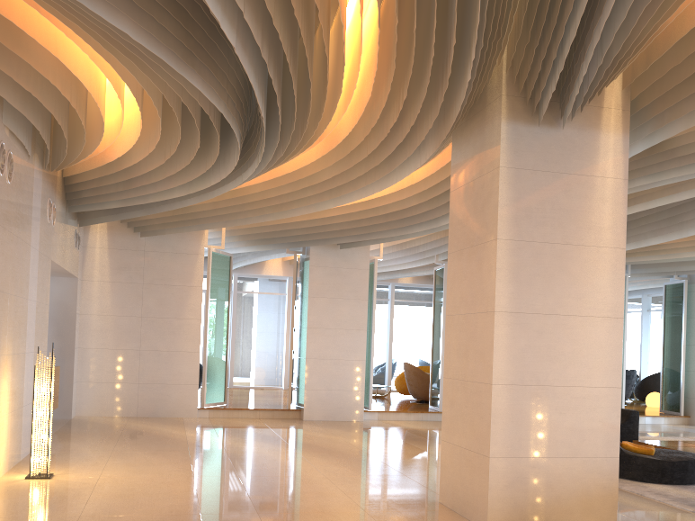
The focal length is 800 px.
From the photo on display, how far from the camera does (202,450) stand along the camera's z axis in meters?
11.0

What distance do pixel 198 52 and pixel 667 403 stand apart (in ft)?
53.0

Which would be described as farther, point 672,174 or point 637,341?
point 637,341

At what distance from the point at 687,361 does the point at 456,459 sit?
1309 centimetres

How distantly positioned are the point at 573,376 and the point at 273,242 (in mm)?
10422

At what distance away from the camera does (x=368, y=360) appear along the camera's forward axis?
55.4 ft

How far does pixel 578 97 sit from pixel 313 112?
128 inches

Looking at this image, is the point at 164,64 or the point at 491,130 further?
the point at 491,130

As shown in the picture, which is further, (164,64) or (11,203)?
(11,203)

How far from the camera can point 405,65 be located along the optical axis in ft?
24.2

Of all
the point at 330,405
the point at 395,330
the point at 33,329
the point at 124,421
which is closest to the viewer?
the point at 33,329

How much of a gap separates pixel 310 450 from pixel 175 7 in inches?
286

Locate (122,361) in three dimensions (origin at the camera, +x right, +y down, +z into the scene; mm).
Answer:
(-4363, 1962, 15547)

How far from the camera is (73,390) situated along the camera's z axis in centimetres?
1480

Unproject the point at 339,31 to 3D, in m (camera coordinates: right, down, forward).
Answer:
(-0.08, -2.29, 8.27)

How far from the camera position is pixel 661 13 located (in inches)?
216

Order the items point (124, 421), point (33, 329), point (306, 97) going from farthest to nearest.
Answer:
point (124, 421)
point (33, 329)
point (306, 97)

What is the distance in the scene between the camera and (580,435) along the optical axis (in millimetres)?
6859

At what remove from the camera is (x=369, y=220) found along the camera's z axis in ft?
46.3

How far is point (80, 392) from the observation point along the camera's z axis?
1533 cm

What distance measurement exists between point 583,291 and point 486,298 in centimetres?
86

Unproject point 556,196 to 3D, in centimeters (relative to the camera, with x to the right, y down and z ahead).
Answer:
(184, -56, 702)

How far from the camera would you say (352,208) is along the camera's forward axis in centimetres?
1385
